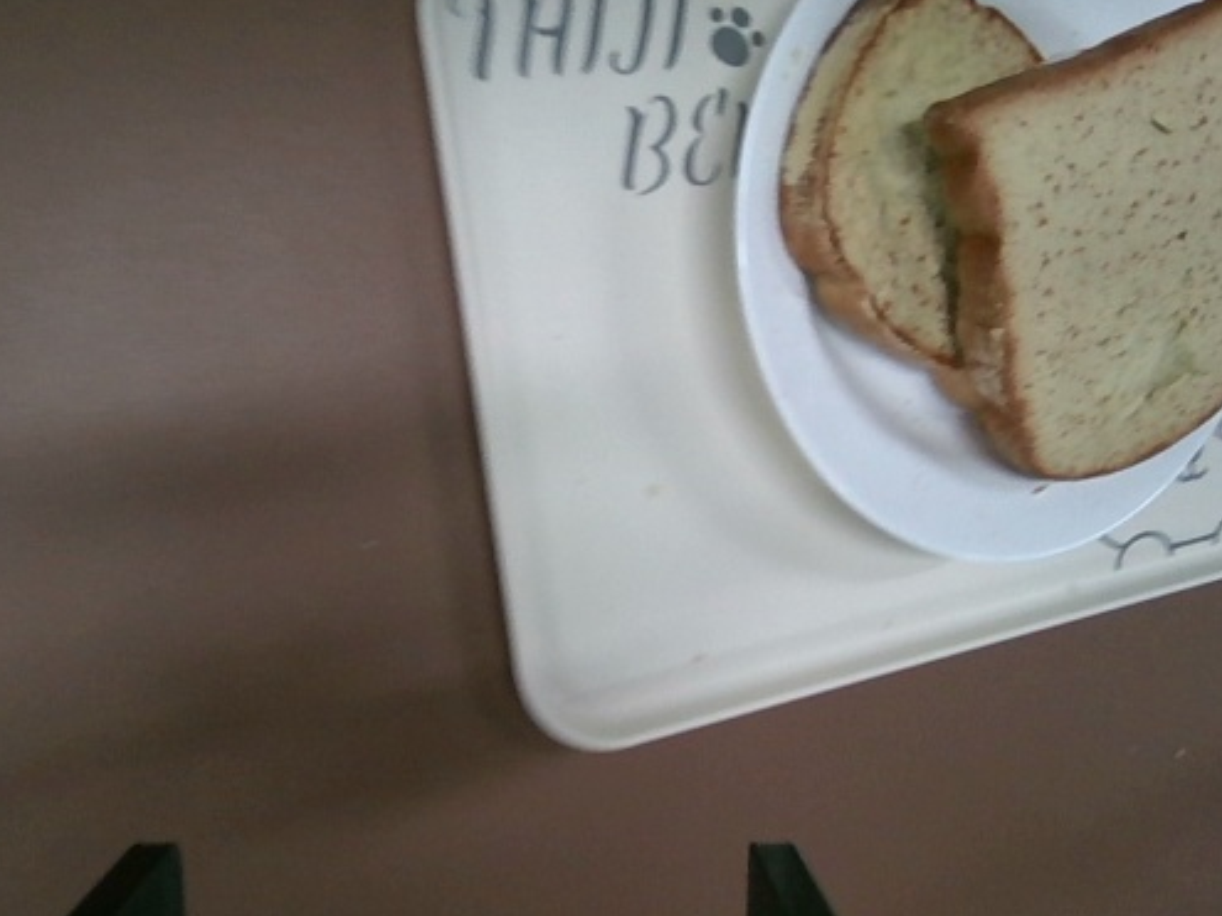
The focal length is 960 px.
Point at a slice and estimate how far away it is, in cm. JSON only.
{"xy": [1104, 171], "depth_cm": 28.8}
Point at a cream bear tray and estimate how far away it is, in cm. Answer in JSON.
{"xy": [694, 583], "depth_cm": 33.0}
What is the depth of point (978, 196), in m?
0.283
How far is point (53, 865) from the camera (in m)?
0.278
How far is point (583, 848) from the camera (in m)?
0.329
